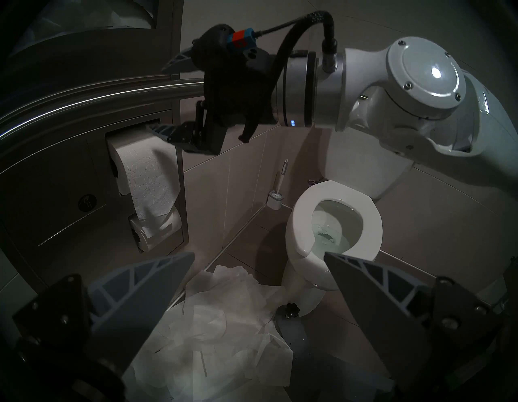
Q: What distance is the toilet brush from the camera at? No need to be exact.
A: 140 centimetres
Q: distance from camera to the thick white toilet paper roll at column 146, row 162? No need to be exact.
A: 36 centimetres
Q: Give your best guess for how wide the thick white toilet paper roll at column 146, row 162 is. No need to be exact.
A: 13 centimetres
